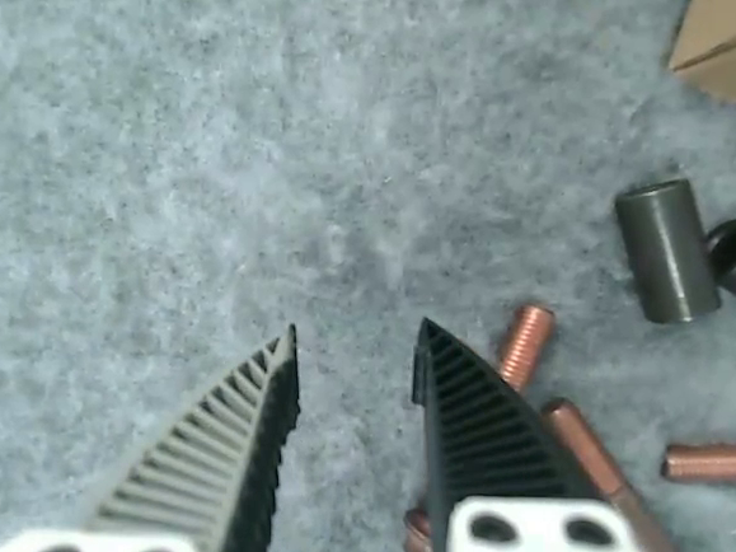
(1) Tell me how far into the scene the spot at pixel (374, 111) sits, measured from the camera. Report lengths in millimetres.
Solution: 140 millimetres
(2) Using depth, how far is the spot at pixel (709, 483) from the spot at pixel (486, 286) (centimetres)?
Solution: 8.4 centimetres
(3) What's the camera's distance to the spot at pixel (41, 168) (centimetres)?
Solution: 14.0 centimetres
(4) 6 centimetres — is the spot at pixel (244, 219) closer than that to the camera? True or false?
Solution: false
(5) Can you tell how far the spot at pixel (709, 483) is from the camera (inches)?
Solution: 6.2 inches
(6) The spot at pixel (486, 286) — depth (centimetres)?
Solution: 14.7 centimetres
